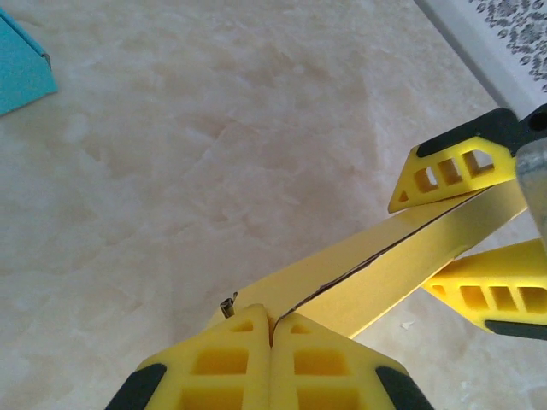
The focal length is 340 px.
So how far away from us is point 148,31 in this picture (cm)?
=> 30.8 centimeters
Report the point-to-point distance between point 148,31 and point 196,33. Answer in cm.
=> 4.7 centimeters
Report the point-to-point distance between point 57,131 and point 522,355. Answer in cm.
=> 46.3 centimeters
